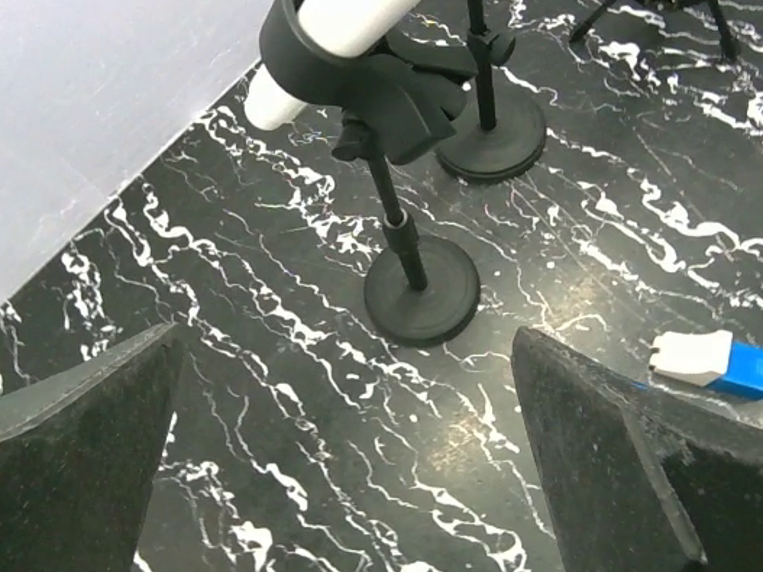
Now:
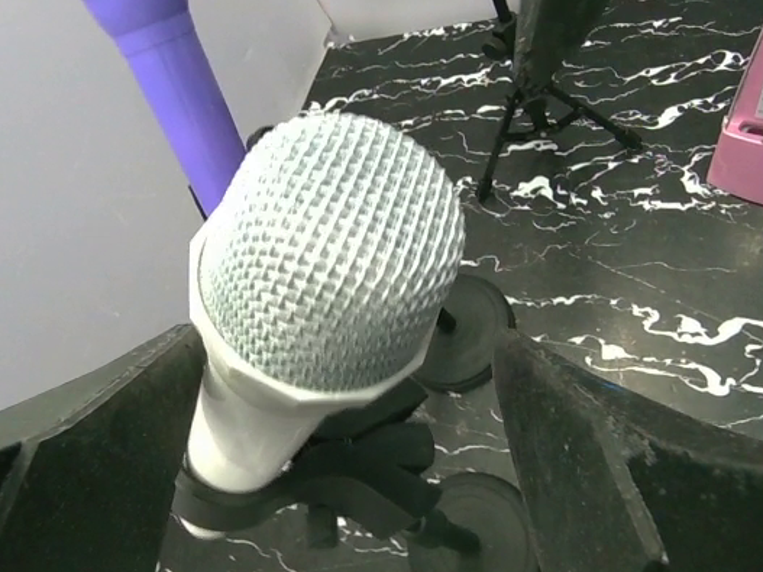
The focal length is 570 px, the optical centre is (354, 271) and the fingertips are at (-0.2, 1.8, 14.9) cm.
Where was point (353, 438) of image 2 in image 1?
[415, 66]
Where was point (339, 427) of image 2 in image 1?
[409, 53]
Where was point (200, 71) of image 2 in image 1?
out of view
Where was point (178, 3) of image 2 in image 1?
out of view
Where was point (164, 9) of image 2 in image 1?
out of view
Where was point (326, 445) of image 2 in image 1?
[394, 59]
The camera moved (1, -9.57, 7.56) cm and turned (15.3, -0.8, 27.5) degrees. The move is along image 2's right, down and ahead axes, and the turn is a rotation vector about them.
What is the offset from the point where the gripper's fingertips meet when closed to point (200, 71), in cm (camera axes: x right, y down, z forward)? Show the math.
In image 1: out of view, so can't triangulate
Depth ≈ 26.3 cm
Right of the camera = (x - centre x) · depth / focal length = (200 - 354) · 26.3 / 570 = -7.1 cm
Down from the camera = (y - centre y) · depth / focal length = (71 - 271) · 26.3 / 570 = -9.2 cm
Offset = (right, down, depth) - fingertips = (-7.1, -9.2, 26.3) - (-0.2, 1.8, 14.9) = (-6.9, -11.0, 11.4) cm
Between the fingers? no
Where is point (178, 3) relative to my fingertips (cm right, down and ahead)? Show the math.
In image 1: out of view, so can't triangulate
Depth ≈ 24.7 cm
Right of the camera = (x - centre x) · depth / focal length = (178 - 354) · 24.7 / 570 = -7.6 cm
Down from the camera = (y - centre y) · depth / focal length = (3 - 271) · 24.7 / 570 = -11.6 cm
Offset = (right, down, depth) - fingertips = (-7.6, -11.6, 24.7) - (-0.2, 1.8, 14.9) = (-7.4, -13.4, 9.8) cm
Between the fingers? no
